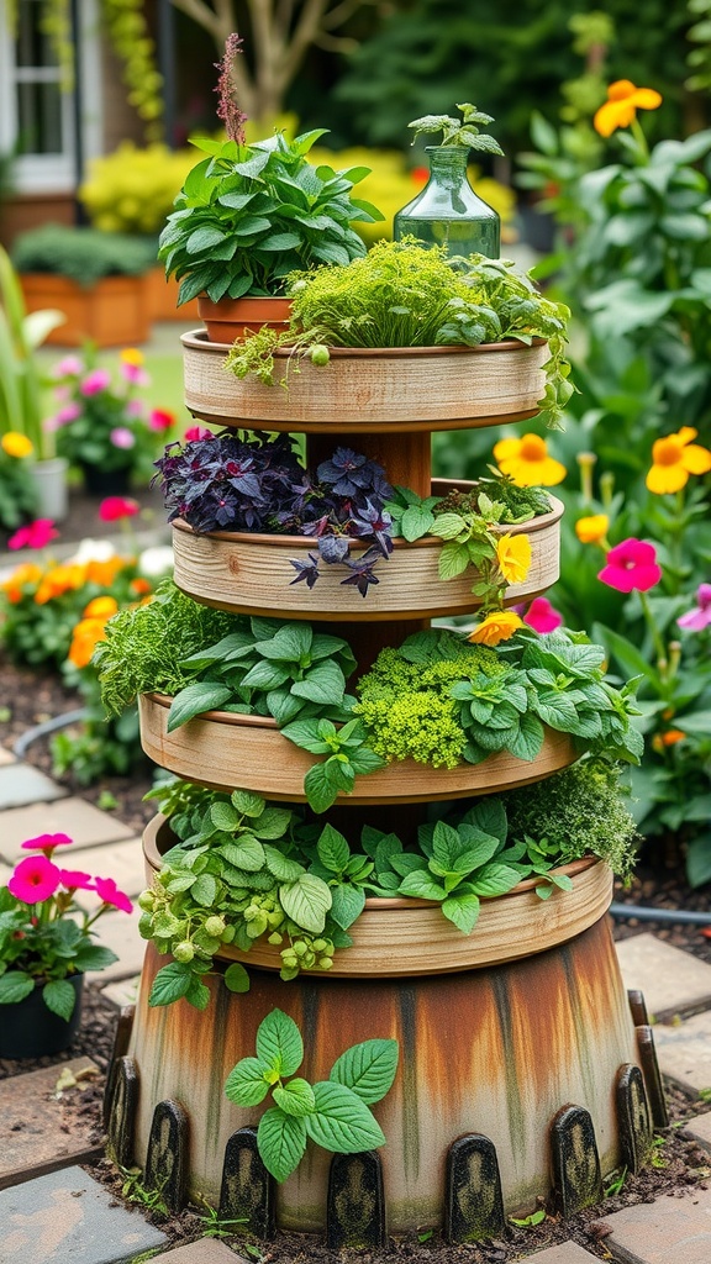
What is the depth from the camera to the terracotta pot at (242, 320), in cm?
223.8
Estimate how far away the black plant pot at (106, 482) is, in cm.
764.5
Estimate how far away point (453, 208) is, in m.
2.359
